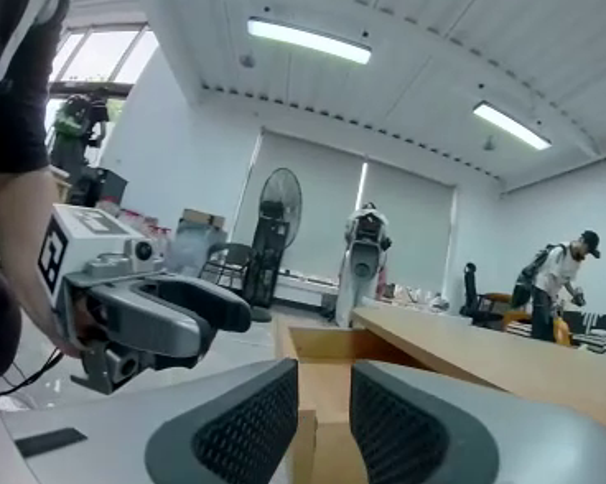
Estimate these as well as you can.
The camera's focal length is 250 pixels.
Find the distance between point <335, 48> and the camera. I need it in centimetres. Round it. 198 cm.
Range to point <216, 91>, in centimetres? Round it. 359 cm.
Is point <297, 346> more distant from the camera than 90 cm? No.
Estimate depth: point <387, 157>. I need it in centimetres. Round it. 380 cm.
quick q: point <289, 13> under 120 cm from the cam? No.
